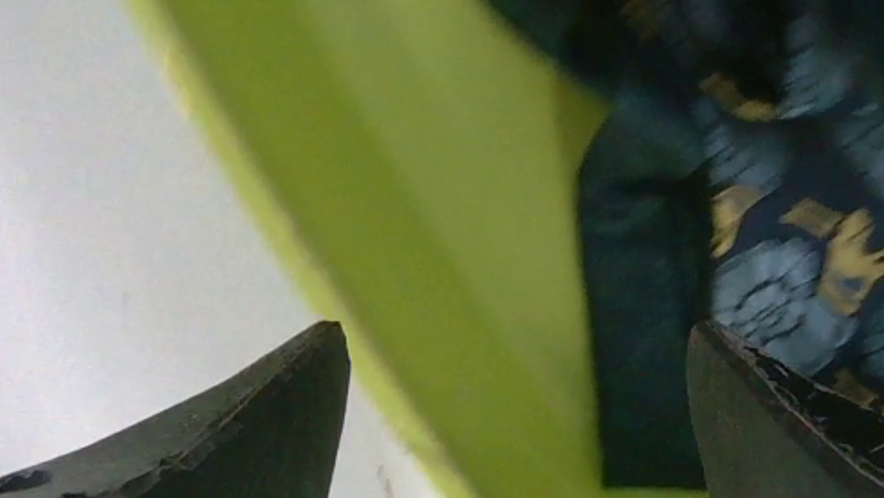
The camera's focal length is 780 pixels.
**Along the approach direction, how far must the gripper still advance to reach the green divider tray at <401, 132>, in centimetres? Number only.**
12.2

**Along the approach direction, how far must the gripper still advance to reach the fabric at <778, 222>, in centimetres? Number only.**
7.9

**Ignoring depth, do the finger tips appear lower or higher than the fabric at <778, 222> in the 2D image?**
lower

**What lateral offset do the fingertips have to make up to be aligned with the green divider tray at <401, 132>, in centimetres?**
left: 4.0

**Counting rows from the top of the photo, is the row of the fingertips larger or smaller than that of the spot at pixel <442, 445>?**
smaller

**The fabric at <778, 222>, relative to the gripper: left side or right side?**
right

